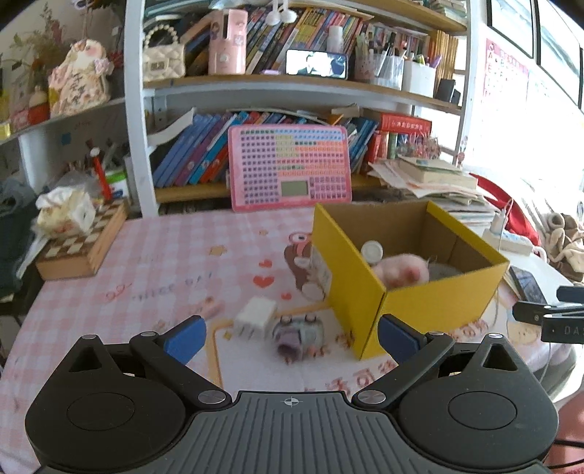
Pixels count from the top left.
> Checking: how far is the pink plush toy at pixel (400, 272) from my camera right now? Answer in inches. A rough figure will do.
14 in
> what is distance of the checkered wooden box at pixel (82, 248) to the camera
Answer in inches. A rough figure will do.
16 in
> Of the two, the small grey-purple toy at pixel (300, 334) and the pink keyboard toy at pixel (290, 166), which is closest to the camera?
The small grey-purple toy
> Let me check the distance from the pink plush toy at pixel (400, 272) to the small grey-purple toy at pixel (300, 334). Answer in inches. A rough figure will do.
6 in
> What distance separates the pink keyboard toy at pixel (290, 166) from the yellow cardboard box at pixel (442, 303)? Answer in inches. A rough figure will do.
19 in
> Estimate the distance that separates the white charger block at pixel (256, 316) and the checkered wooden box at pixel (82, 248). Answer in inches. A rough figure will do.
14 in
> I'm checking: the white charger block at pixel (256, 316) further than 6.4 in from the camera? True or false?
True
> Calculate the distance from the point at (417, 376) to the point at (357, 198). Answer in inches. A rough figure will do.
29 in
